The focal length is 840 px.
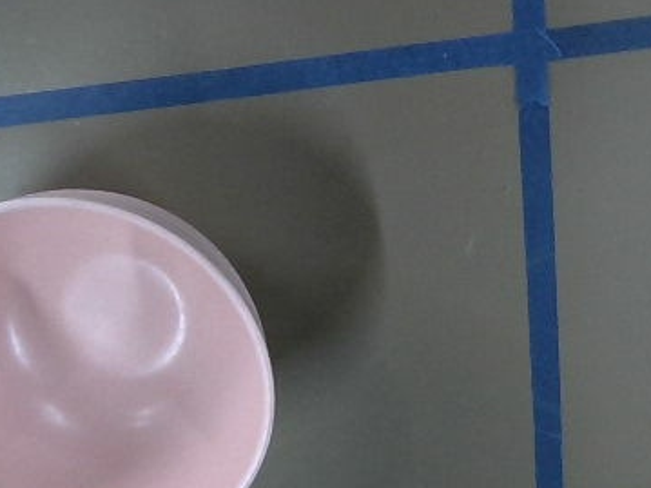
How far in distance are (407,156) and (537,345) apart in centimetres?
8.2

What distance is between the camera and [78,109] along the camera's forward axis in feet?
0.882

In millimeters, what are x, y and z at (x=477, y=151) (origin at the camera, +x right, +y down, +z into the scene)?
(49, -30, 271)

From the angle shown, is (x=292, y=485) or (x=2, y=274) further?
(x=292, y=485)

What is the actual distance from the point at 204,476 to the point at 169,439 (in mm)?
28

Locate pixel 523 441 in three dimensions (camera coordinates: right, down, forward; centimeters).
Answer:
(7.1, 7.1, 30.8)

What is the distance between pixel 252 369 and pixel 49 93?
0.110 m

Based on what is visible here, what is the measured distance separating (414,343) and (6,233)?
0.141 metres

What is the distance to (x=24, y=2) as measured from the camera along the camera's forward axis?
257mm

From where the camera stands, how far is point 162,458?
0.949ft

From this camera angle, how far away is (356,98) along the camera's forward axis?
0.266 meters

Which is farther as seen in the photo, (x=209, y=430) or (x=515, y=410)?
(x=515, y=410)

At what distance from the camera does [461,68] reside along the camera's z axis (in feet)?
0.858

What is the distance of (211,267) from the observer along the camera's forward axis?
0.228 meters

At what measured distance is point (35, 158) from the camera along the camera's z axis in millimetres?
275

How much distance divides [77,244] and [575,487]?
0.652 feet

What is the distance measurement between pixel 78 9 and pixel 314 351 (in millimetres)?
138

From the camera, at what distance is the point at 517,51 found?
0.260 m

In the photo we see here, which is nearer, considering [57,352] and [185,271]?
[185,271]

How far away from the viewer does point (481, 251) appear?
0.928 ft

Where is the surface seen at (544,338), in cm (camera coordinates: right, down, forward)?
(7.5, 3.2, 29.3)
